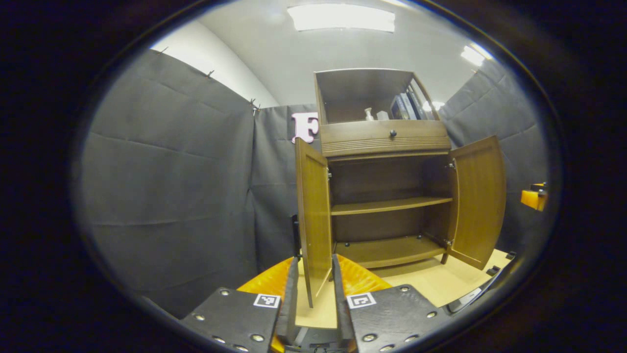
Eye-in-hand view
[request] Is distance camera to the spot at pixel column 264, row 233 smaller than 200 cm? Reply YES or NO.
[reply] YES
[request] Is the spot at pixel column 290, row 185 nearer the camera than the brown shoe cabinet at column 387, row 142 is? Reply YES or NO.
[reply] NO
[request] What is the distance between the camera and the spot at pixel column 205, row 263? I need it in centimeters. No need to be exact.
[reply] ~60 cm
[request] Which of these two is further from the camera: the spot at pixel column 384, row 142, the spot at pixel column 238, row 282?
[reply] the spot at pixel column 238, row 282
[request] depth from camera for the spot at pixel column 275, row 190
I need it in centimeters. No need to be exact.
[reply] ~117 cm
